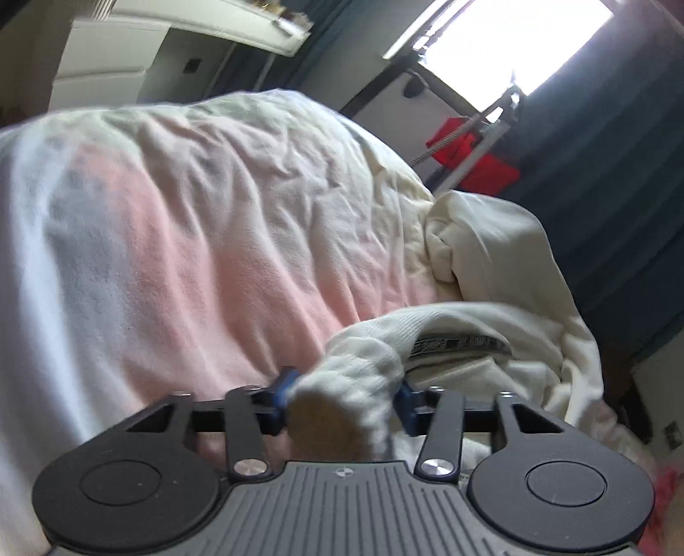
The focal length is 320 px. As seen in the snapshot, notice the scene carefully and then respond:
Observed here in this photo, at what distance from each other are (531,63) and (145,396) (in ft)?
6.06

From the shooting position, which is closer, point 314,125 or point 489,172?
point 314,125

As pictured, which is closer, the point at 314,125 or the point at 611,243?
the point at 314,125

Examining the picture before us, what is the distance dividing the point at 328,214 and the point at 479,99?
1.54m

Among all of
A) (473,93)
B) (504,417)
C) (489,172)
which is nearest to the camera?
(504,417)

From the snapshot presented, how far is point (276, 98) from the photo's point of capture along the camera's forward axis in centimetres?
40.0

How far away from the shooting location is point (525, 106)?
1.08 metres

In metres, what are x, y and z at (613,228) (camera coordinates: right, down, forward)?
(1.370, -0.361, 1.162)

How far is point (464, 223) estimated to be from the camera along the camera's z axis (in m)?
0.39

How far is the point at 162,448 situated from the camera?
6.1cm

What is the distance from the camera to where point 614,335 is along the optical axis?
138.5cm

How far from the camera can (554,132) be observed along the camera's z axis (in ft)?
3.57

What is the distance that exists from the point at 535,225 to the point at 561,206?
3.781ft

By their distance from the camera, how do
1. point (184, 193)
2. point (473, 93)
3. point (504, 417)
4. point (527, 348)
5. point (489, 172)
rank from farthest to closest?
point (473, 93)
point (489, 172)
point (527, 348)
point (184, 193)
point (504, 417)

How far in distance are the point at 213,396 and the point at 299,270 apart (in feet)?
0.39

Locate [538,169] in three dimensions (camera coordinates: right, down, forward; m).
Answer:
(0.909, -0.611, 1.206)

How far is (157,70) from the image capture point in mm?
1003

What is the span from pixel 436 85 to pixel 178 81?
1.31 meters

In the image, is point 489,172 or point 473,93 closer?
point 489,172

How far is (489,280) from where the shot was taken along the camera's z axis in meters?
0.36

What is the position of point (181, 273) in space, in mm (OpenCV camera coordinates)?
(-91, -14, 161)

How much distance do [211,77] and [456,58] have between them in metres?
1.32

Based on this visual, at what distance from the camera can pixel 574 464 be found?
5.1 cm
